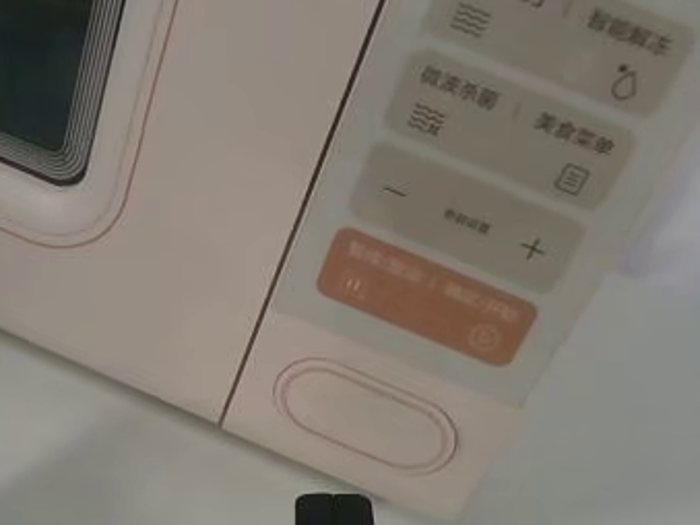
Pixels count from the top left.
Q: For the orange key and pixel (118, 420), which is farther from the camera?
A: Pixel (118, 420).
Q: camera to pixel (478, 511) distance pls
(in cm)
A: 30.1cm.
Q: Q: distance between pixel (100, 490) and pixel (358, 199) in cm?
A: 11.9cm.
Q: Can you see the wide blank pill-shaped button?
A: Yes.
